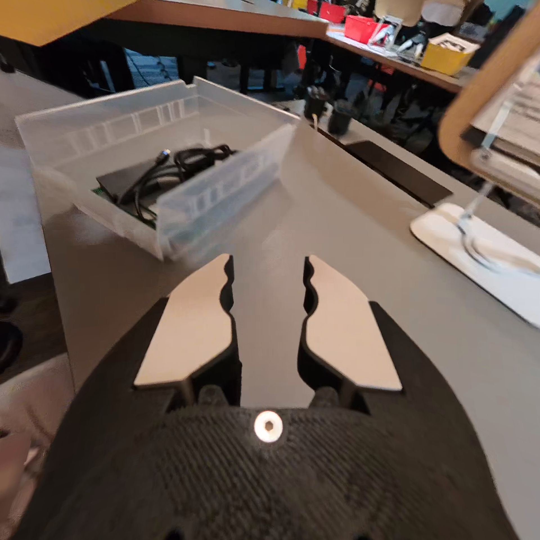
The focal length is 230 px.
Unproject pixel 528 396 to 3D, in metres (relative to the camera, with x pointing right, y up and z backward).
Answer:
(0.279, -0.136, -0.244)

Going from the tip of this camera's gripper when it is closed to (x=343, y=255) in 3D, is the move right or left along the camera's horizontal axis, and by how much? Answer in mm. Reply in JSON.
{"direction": "right", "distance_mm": 108}

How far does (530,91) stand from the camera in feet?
0.786

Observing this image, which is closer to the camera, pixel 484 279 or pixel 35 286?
pixel 484 279

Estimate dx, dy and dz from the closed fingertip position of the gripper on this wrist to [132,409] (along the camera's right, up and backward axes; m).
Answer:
(-0.034, -0.042, 0.089)

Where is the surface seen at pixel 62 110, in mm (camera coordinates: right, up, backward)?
(-245, 188, -268)

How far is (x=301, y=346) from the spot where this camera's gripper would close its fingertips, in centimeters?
7.7

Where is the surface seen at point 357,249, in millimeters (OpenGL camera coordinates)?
(133, 31, -345)

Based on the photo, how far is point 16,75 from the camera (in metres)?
0.426

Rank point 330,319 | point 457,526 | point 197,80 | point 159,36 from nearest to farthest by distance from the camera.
point 457,526 → point 330,319 → point 197,80 → point 159,36

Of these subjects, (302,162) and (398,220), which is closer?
(398,220)

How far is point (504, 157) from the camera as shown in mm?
255

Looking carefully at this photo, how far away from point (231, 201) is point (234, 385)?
0.237 metres

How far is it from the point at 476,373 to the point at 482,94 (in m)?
0.323

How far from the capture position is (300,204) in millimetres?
394

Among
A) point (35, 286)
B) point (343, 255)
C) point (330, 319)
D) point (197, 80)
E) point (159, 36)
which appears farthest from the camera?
point (35, 286)

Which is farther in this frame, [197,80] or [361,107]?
[361,107]

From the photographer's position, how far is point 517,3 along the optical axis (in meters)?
2.914

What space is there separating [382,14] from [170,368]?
232.0cm

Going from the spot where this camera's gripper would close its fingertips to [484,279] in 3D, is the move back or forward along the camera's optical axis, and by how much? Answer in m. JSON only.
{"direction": "forward", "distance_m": 0.193}

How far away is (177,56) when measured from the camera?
521mm

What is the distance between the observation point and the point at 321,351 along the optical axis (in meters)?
0.072

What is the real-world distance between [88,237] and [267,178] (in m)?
0.272

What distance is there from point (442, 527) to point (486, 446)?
0.271 metres

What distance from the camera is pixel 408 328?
275mm

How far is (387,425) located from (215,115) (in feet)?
1.644

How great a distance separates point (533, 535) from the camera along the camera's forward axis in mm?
177
